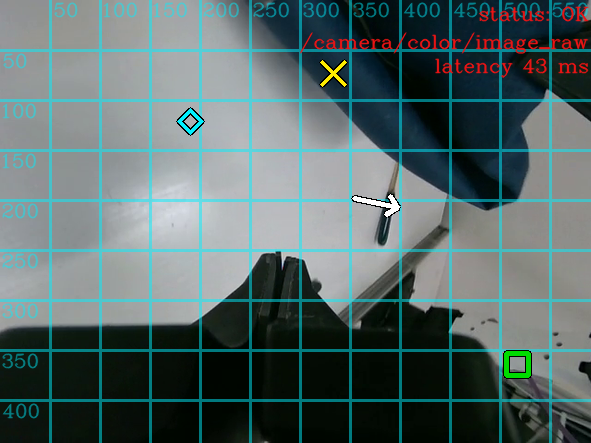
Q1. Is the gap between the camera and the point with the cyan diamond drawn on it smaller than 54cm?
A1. yep

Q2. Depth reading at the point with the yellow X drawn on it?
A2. Maybe 20.0cm.

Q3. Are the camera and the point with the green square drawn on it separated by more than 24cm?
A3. yep

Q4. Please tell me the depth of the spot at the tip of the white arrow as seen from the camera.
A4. I'd estimate 58.1cm.

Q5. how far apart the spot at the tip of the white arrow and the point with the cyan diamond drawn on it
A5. Best guess: 40.7cm.

